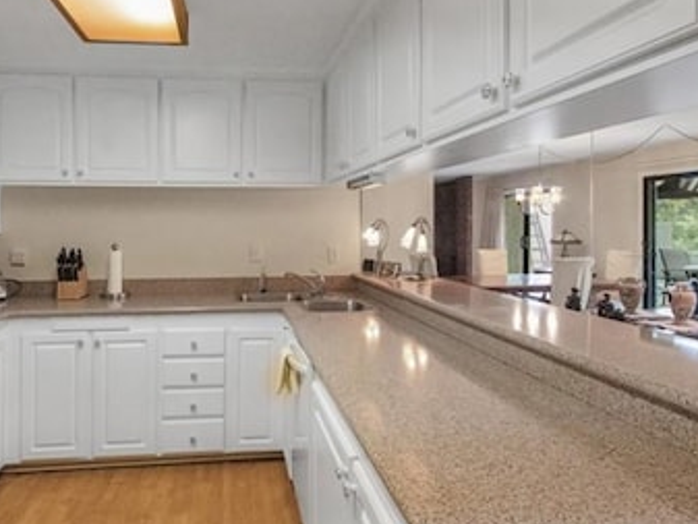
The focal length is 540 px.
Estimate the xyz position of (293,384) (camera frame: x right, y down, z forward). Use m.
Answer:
(-0.27, 0.54, 2.38)

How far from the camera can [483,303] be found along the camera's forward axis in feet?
7.47

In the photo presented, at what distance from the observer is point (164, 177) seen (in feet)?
10.4

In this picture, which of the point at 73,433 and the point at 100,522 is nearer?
the point at 100,522

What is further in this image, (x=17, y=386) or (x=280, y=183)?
(x=280, y=183)

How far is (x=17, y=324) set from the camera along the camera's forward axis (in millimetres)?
2652

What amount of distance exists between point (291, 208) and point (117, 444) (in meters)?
1.86

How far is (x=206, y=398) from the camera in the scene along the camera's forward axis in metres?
2.96

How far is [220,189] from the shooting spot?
3572 millimetres

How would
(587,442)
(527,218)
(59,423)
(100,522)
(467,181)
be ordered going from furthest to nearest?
1. (467,181)
2. (527,218)
3. (59,423)
4. (100,522)
5. (587,442)

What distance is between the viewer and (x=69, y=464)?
2.78 meters

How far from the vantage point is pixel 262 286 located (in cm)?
359

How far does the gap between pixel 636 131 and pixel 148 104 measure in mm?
2514

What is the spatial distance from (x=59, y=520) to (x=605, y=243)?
2754 mm

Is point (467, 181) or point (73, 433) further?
point (467, 181)

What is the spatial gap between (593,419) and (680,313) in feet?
4.45

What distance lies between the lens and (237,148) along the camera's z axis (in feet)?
10.8

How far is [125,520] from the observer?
7.71ft

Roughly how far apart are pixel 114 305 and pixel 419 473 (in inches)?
98.4

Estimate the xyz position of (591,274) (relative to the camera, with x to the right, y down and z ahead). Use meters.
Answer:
(1.01, 0.06, 2.57)

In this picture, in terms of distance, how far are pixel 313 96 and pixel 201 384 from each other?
1.88m

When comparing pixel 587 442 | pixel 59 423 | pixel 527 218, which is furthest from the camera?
pixel 527 218

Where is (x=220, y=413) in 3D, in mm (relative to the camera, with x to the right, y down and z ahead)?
(-750, 861, 2987)
